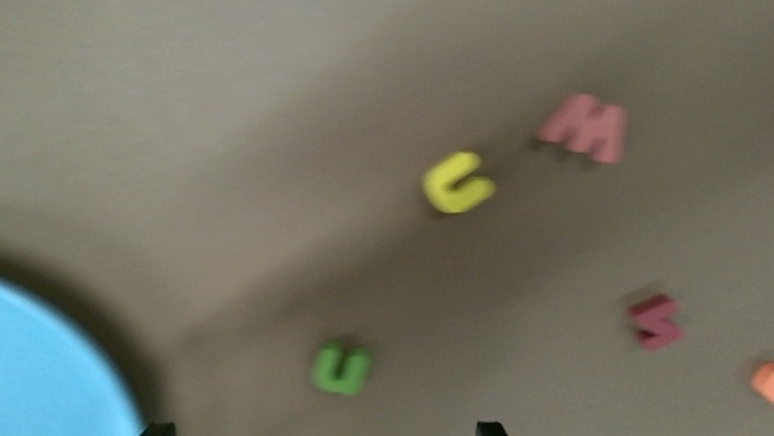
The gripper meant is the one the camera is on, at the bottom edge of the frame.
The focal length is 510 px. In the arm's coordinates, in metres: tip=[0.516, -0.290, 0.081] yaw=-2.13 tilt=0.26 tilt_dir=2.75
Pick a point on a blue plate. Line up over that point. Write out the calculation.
Blue plate: at (37, 411)
Spot straight below the gripper: (330, 308)
Offset right in the image ≈ -0.144 m
Offset up in the image ≈ -0.044 m
Image right, in the arm's axes = (cos(yaw), sin(yaw)) = (cos(-2.13), sin(-2.13)) = (-0.531, -0.848)
Image up, in the arm's axes = (-sin(yaw), cos(yaw)) = (0.848, -0.531)
Move = offset right × image right + offset up × image up = -0.144 × (-0.531, -0.848) + (-0.044) × (0.848, -0.531) = (0.039, 0.145) m
New position = tip + move = (0.516, -0.290) + (0.039, 0.145) = (0.555, -0.145) m
Distance to move = √(0.039² + 0.145²) = 0.150 m
Already lined up (within 0.02 m)? 0.150 ≥ 0.02, so no
